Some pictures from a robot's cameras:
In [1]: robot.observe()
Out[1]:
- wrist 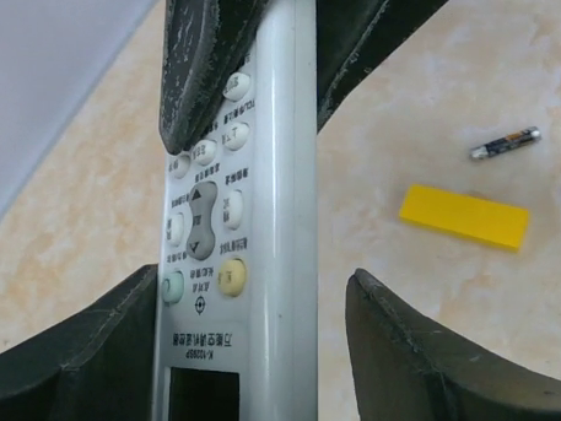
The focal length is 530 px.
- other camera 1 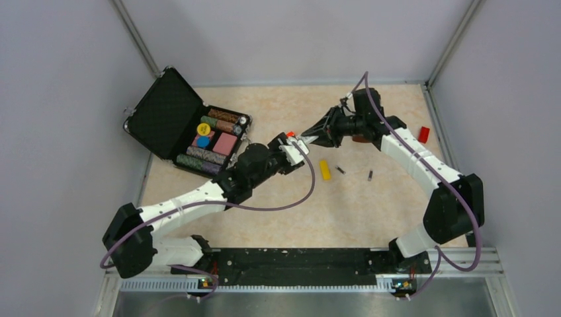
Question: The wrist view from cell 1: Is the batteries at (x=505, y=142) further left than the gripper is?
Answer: No

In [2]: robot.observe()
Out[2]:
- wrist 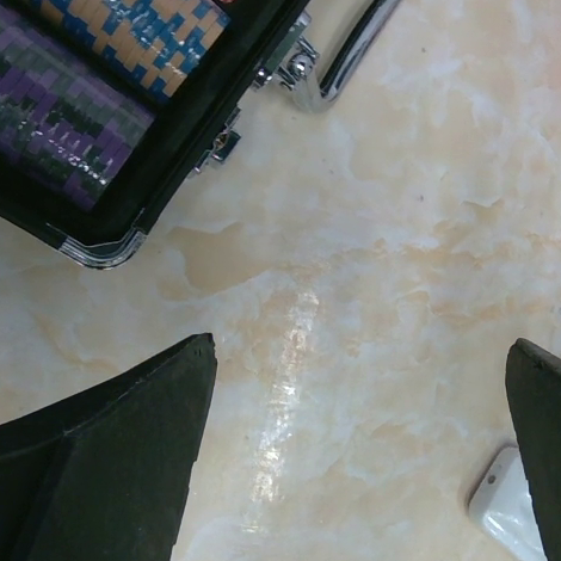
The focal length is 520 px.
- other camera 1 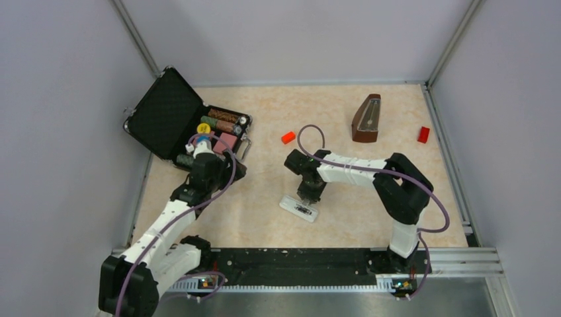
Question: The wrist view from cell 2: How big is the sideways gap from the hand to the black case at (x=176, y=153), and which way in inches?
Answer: left 2.3

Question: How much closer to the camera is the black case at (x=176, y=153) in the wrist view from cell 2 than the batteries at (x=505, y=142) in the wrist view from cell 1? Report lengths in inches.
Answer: 6.9

